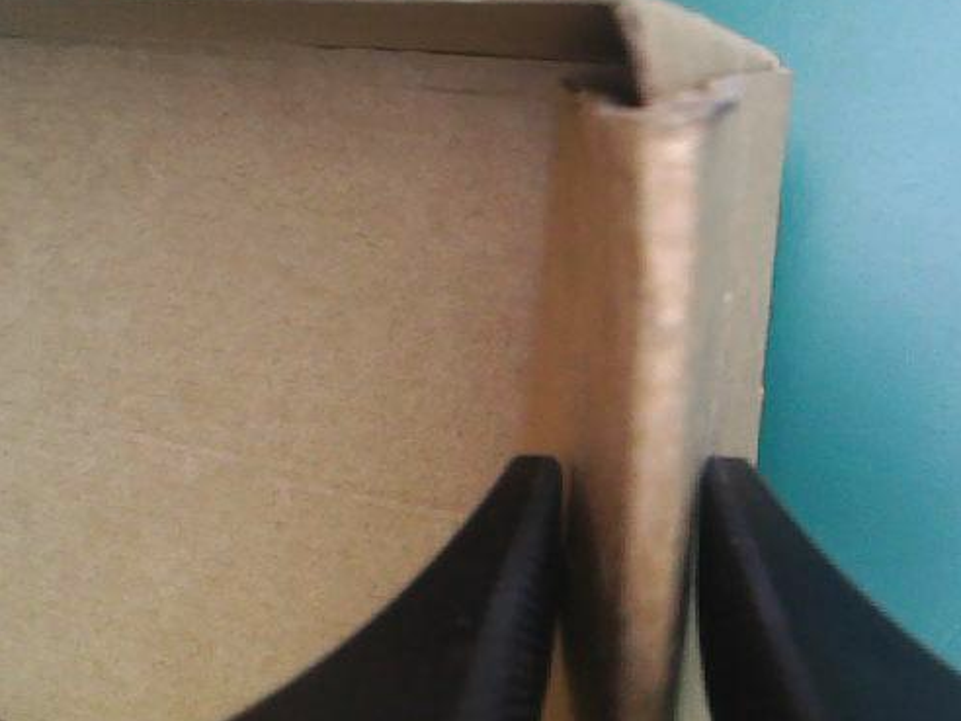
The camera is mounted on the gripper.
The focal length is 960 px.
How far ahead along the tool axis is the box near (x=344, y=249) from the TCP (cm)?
I'd say 9.2 centimetres.
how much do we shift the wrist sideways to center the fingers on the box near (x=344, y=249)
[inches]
2.4 inches left, roughly.
